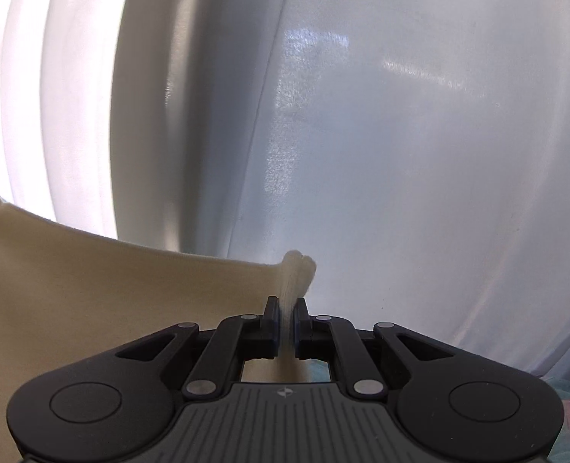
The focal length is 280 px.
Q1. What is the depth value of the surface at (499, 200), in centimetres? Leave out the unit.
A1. 23.8

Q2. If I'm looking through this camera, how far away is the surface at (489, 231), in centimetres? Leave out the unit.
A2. 25.6

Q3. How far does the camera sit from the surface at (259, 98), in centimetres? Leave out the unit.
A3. 25.3

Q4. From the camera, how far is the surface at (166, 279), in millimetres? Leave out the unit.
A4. 166

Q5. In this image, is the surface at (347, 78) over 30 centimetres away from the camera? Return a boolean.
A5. false

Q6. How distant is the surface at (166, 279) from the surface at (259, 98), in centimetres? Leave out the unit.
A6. 18.9

